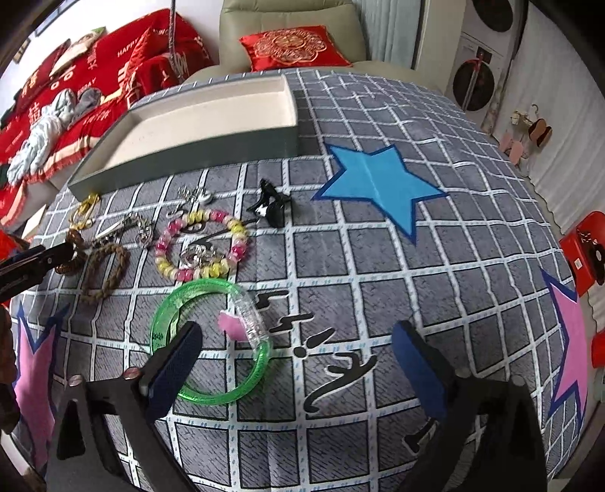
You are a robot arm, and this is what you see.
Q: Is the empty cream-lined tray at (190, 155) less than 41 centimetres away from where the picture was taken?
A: yep
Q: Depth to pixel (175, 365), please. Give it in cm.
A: 7.7
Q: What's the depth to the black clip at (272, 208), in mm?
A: 157
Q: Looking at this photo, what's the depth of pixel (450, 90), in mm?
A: 1070
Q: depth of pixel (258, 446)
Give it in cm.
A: 9.4
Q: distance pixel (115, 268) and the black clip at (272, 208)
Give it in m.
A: 0.138
